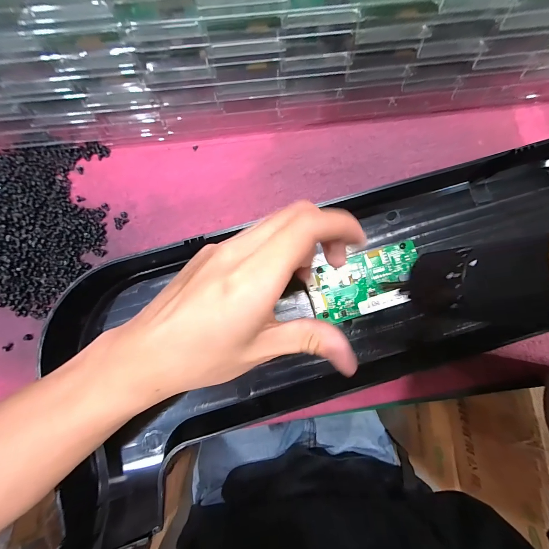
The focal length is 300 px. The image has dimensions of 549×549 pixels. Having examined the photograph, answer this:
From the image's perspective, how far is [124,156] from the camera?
0.895 ft

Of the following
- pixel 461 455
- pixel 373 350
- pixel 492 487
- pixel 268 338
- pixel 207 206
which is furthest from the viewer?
pixel 461 455

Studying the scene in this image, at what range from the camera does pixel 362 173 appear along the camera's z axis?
10.76 inches

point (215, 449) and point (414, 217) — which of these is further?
point (215, 449)

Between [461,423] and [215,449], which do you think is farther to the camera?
[461,423]

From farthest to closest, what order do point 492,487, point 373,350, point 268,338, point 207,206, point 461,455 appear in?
point 461,455 > point 492,487 > point 207,206 > point 373,350 > point 268,338

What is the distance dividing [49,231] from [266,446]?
0.33 m

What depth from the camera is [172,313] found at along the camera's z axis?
5.97 inches

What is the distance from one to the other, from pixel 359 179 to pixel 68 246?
257 mm

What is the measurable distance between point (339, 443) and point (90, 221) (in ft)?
1.22

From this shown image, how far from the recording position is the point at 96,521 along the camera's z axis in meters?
0.20

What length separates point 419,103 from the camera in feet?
0.92

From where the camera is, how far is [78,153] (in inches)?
10.62

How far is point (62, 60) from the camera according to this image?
0.650 ft

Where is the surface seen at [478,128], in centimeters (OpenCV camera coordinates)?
(18.8, -13.4, 27.9)

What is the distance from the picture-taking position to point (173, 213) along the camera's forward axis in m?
0.26

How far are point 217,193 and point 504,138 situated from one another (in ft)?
0.86

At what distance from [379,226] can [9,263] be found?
1.008 ft

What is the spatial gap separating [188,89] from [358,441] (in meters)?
0.43

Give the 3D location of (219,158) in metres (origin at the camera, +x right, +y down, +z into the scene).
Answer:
(-0.050, -0.106, 0.274)

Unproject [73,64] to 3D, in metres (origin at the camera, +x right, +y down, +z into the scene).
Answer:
(-0.135, -0.141, 0.203)

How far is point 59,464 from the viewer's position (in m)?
0.15

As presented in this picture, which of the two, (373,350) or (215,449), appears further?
(215,449)
